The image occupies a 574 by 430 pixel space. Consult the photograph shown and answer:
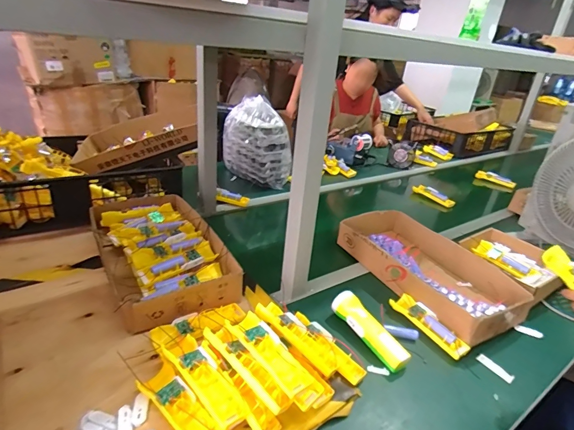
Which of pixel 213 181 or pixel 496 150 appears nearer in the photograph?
pixel 213 181

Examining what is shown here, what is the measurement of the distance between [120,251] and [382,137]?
64.40 inches

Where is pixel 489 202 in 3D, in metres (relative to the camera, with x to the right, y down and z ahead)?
(1.260, -0.075, 2.231)

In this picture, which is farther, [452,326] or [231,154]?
[231,154]

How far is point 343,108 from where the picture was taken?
2015mm

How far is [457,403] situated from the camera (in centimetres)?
57.5

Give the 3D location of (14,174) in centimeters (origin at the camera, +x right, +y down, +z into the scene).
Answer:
(-66.7, -9.8, 87.6)

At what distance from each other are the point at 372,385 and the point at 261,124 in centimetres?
87.1

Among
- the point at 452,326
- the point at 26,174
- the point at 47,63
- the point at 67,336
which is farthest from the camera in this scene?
the point at 47,63

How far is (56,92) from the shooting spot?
6.705 ft

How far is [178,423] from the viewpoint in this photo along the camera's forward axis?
1.588ft

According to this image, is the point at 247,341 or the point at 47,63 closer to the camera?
the point at 247,341

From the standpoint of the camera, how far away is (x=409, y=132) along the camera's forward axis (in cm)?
217.8

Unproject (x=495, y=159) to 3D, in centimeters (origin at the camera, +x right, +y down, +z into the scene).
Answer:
(126.2, -33.5, 217.1)

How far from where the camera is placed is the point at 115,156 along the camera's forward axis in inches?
39.47

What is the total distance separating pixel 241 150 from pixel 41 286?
0.78 metres

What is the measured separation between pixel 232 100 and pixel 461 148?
1230 millimetres

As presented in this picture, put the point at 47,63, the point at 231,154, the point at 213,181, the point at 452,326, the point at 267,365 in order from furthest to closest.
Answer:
1. the point at 47,63
2. the point at 231,154
3. the point at 213,181
4. the point at 452,326
5. the point at 267,365

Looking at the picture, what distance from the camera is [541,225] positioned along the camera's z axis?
1031 mm

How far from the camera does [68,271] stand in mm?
757

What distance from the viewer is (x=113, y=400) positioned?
516 mm

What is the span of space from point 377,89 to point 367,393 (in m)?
1.88

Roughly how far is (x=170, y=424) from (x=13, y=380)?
24.9cm
